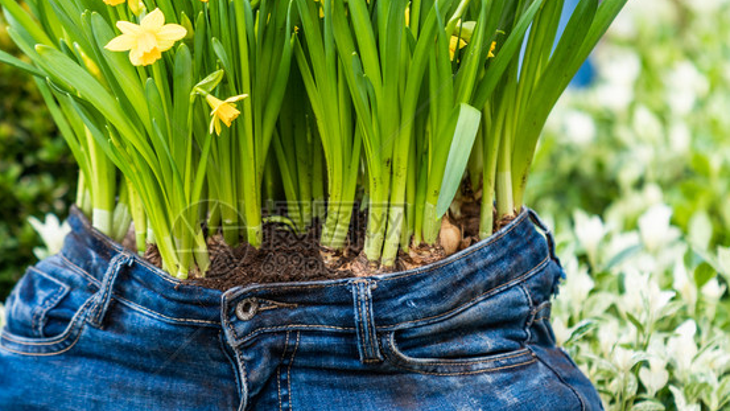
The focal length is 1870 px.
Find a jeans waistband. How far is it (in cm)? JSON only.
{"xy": [317, 296], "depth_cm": 120.6}
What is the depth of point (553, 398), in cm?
122.7
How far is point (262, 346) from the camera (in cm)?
120.4
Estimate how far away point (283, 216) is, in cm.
127.9
